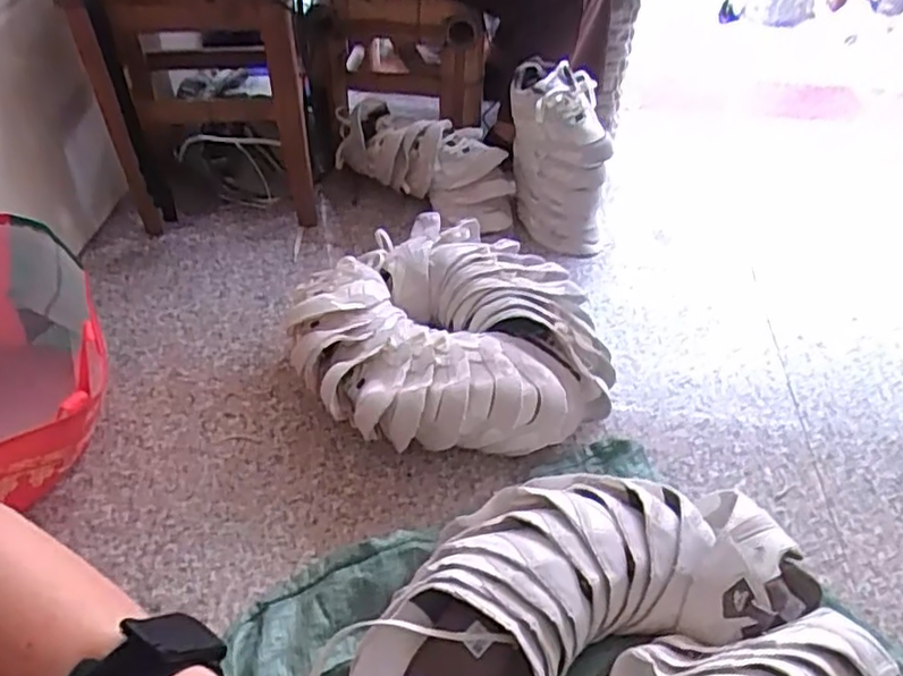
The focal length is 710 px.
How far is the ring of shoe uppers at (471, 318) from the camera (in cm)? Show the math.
Edge pixels: (290, 353), (610, 355)
Physical span ≈ 42.7 cm
Span in pixels = √((610 - 290)² + (355 - 353)²) = 320 px
Depth = focal length · physical span / span in pixels = 710 · 42.7 / 320 = 94.7 cm
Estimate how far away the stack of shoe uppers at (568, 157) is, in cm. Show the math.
Edge pixels: (561, 61), (569, 256)
Physical span ≈ 31.2 cm
Span in pixels = √((569 - 561)² + (256 - 61)²) = 195 px
Depth = focal length · physical span / span in pixels = 710 · 31.2 / 195 = 113.6 cm
